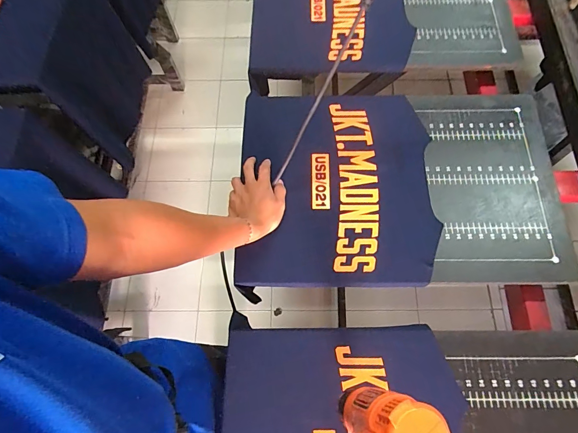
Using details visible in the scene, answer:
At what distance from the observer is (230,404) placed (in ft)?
1.691

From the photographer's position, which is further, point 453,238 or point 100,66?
point 100,66

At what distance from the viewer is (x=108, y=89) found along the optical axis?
4.013ft

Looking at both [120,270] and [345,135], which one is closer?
[120,270]

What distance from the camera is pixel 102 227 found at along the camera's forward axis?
334 millimetres

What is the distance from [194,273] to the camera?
154.1 centimetres

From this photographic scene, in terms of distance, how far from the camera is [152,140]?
1.929 metres

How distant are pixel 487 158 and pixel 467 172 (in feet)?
0.174

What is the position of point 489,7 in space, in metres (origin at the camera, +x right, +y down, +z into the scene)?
(0.472, -0.490, 0.809)

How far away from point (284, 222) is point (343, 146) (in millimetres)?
200

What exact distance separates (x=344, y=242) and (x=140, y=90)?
1.040 m

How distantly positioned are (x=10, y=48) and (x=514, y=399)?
1343mm

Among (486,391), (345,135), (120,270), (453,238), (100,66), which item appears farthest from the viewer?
(100,66)

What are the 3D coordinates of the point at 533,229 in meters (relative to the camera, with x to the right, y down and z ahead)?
(0.443, 0.024, 0.590)

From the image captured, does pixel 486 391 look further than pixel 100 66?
No

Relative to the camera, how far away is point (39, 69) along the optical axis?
3.011ft

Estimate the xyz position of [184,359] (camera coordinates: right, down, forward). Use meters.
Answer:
(-0.170, 0.234, 0.540)

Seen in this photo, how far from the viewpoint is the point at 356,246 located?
0.593 meters

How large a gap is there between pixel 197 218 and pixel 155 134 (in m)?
1.661

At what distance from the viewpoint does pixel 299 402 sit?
0.521 m

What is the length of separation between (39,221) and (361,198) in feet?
1.619

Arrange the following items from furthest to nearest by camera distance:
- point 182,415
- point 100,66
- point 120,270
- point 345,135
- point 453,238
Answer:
1. point 100,66
2. point 345,135
3. point 453,238
4. point 182,415
5. point 120,270

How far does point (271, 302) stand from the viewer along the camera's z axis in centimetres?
130.0
